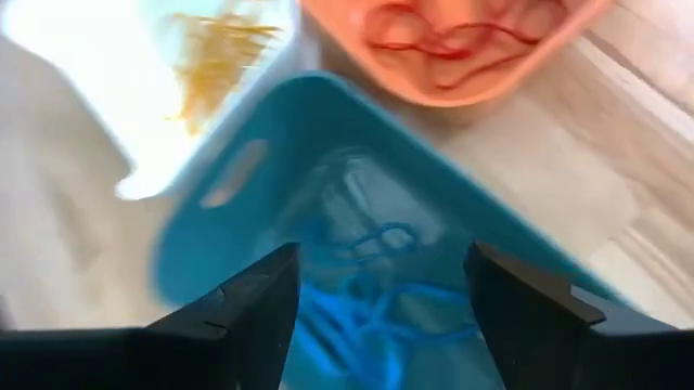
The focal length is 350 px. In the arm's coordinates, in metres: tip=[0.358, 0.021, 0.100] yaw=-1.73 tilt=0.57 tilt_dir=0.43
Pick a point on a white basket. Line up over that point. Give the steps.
White basket: at (102, 38)
Where the gripper would land: (434, 243)
Error right in the image ~ -0.258 m
Error up in the image ~ 0.164 m
Image right, in the arm's axes = (cos(yaw), sin(yaw)) = (cos(-1.73), sin(-1.73)) = (-0.159, -0.987)
Image up, in the arm's axes = (-sin(yaw), cos(yaw)) = (0.987, -0.159)
Move = error right * image right + error up * image up = -0.258 * (-0.159, -0.987) + 0.164 * (0.987, -0.159) = (0.203, 0.229) m
New position = tip + move = (0.358, 0.021) + (0.203, 0.229) = (0.561, 0.250) m
Length of the move = sqrt(0.203**2 + 0.229**2) = 0.306 m
Lined up to begin with (within 0.02 m)? 0.306 >= 0.02, so no
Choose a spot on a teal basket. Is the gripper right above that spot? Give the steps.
Teal basket: at (323, 174)
Where the gripper would land: (434, 243)
Error right in the image ~ -0.071 m
Error up in the image ~ 0.045 m
Image right, in the arm's axes = (cos(yaw), sin(yaw)) = (cos(-1.73), sin(-1.73)) = (-0.159, -0.987)
Image up, in the arm's axes = (-sin(yaw), cos(yaw)) = (0.987, -0.159)
Move = error right * image right + error up * image up = -0.071 * (-0.159, -0.987) + 0.045 * (0.987, -0.159) = (0.056, 0.063) m
New position = tip + move = (0.358, 0.021) + (0.056, 0.063) = (0.414, 0.084) m
Length of the move = sqrt(0.056**2 + 0.063**2) = 0.084 m
Lined up (within 0.02 m)? 0.084 >= 0.02, so no
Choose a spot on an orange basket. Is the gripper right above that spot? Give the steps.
Orange basket: at (401, 70)
Where the gripper would land: (434, 243)
Error right in the image ~ -0.019 m
Error up in the image ~ 0.111 m
Image right, in the arm's axes = (cos(yaw), sin(yaw)) = (cos(-1.73), sin(-1.73)) = (-0.159, -0.987)
Image up, in the arm's axes = (-sin(yaw), cos(yaw)) = (0.987, -0.159)
Move = error right * image right + error up * image up = -0.019 * (-0.159, -0.987) + 0.111 * (0.987, -0.159) = (0.113, 0.001) m
New position = tip + move = (0.358, 0.021) + (0.113, 0.001) = (0.471, 0.022) m
Length of the move = sqrt(0.113**2 + 0.001**2) = 0.113 m
Lined up (within 0.02 m)? 0.113 >= 0.02, so no
